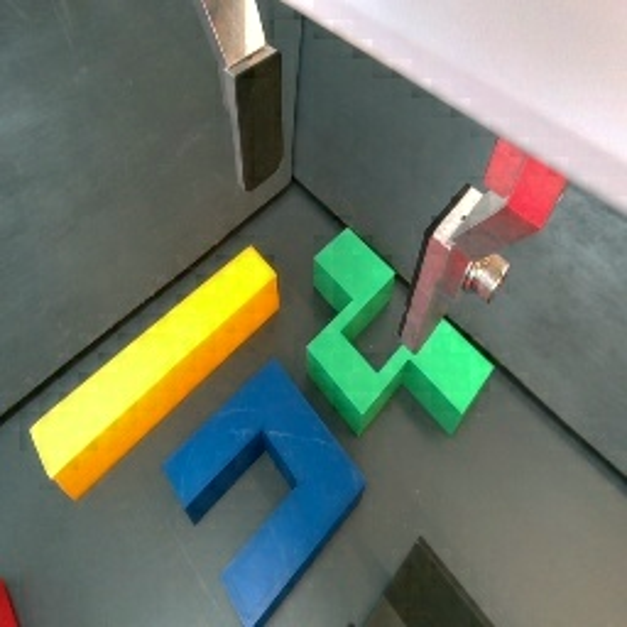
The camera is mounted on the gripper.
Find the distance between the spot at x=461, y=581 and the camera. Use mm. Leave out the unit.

258

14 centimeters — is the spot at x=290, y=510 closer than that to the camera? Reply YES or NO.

NO

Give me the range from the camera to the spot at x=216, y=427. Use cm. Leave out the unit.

27.6

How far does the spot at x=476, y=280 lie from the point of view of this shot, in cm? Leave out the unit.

11.3

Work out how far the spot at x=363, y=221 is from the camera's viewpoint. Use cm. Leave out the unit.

40.0

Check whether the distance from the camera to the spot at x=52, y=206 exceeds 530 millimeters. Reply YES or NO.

NO

